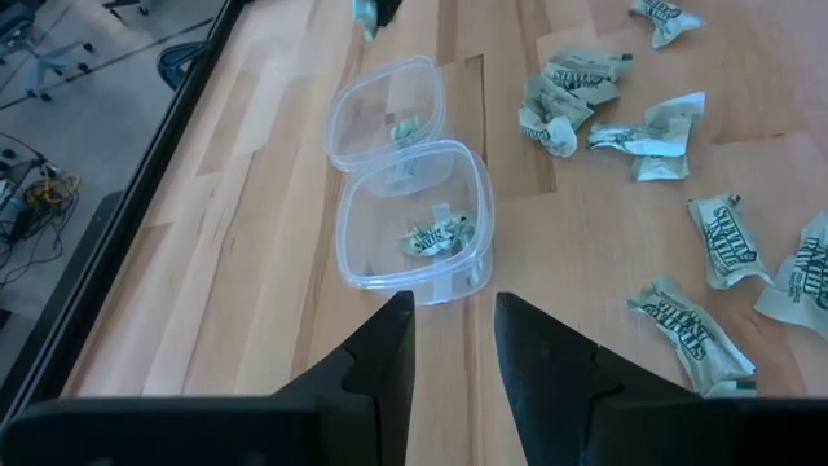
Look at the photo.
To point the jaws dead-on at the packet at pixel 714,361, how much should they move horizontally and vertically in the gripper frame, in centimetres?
11.8 centimetres right and 5.6 centimetres down
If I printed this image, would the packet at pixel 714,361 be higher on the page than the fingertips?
No
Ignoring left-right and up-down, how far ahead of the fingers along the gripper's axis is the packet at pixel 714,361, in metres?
Roughly 0.054 metres
